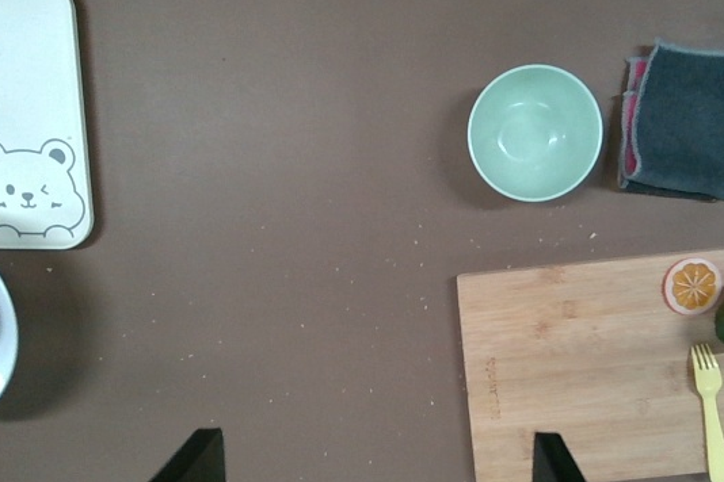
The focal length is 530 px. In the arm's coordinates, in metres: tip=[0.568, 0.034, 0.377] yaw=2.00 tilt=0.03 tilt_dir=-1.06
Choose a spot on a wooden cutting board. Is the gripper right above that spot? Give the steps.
Wooden cutting board: pixel (575, 347)
Going straight down, the gripper lands at: (416, 268)
Gap right in the image ≈ 0.161 m
Gap up in the image ≈ -0.080 m
Image right, in the arm's axes = (cos(yaw), sin(yaw)) = (cos(2.00), sin(2.00)) = (-0.416, 0.909)
Image up, in the arm's axes = (-sin(yaw), cos(yaw)) = (-0.909, -0.416)
Move = gap right · image right + gap up · image up = 0.161 · (-0.416, 0.909) + (-0.080) · (-0.909, -0.416) = (0.006, 0.180) m
Goal = tip + move = (0.568, 0.034) + (0.006, 0.180) = (0.574, 0.214) m
Length of the move = √(0.006² + 0.180²) = 0.180 m
Lined up (within 0.02 m)? 0.180 ≥ 0.02, so no
